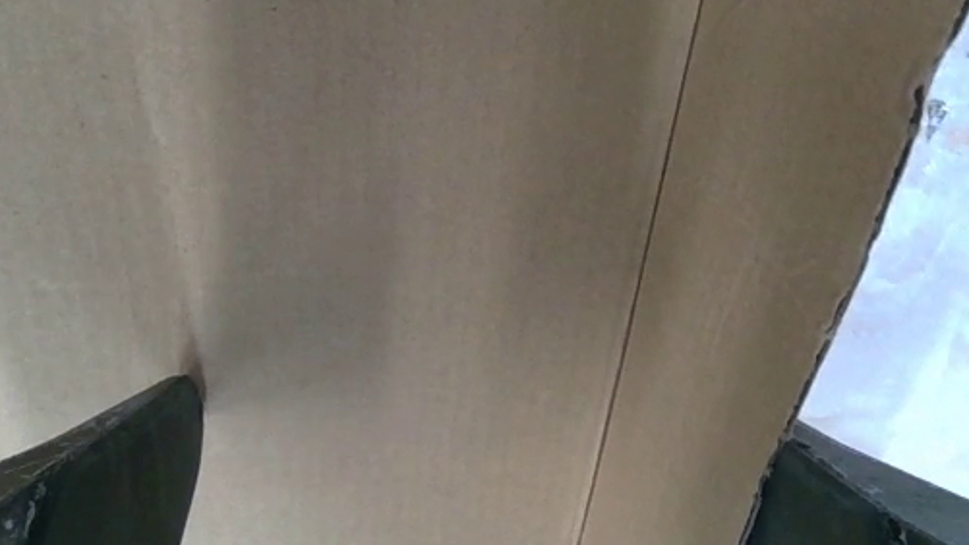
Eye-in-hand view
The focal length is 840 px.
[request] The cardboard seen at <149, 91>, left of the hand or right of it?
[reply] Left.
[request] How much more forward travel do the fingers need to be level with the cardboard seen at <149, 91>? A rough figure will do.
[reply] About 3 cm.
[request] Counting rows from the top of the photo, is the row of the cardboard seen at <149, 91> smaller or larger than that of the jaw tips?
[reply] Smaller.
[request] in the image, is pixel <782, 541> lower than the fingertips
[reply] Yes.
